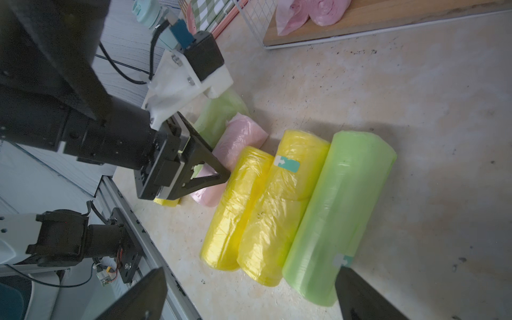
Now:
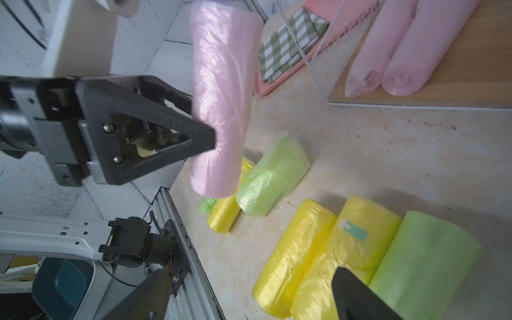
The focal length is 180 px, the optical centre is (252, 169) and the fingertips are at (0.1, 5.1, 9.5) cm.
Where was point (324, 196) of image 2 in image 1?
[265, 144]
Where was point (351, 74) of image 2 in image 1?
[278, 5]
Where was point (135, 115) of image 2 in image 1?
out of view
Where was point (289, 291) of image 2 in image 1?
[234, 242]
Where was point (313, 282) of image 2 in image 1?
[254, 225]
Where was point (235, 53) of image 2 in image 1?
out of view
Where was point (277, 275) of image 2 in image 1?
[221, 228]
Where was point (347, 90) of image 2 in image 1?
[279, 27]
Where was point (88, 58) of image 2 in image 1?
out of view
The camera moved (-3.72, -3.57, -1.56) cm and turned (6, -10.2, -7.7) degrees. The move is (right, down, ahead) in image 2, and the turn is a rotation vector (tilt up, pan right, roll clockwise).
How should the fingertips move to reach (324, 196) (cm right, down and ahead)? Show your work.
Same point in image 1: (265, 144)
Lens distortion: small, but non-square pixels can throw off triangulation
Depth ≈ 25.5 cm
Right of the camera ≈ 10.2 cm
Down from the camera ≈ 3.6 cm
From the fingertips = (right, down, depth) − fingertips = (10.2, 3.6, 25.5) − (0.1, 5.1, 9.5) = (10.1, -1.5, 16.0) cm
Would the fingertips close on that exact spot? no
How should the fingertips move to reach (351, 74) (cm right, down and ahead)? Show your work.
Same point in image 1: (278, 5)
Lens distortion: small, but non-square pixels can throw off triangulation
Depth ≈ 24.4 cm
Right of the camera ≈ 13.4 cm
Down from the camera ≈ -12.1 cm
From the fingertips = (right, down, depth) − fingertips = (13.4, -12.1, 24.4) − (0.1, 5.1, 9.5) = (13.3, -17.2, 14.9) cm
Would the fingertips close on that exact spot? no
